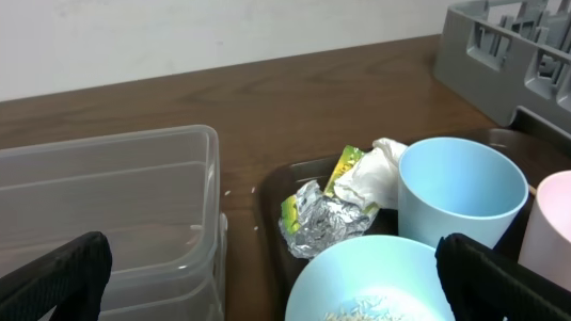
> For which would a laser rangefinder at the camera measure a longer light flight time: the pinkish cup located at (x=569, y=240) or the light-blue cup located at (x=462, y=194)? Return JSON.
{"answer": "the light-blue cup"}
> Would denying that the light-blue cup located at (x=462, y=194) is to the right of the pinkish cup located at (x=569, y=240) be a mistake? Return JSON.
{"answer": "no"}
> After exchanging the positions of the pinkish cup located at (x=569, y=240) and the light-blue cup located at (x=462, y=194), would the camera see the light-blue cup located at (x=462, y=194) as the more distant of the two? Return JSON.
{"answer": "no"}
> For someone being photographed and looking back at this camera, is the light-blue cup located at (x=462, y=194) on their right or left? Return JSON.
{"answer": "left"}
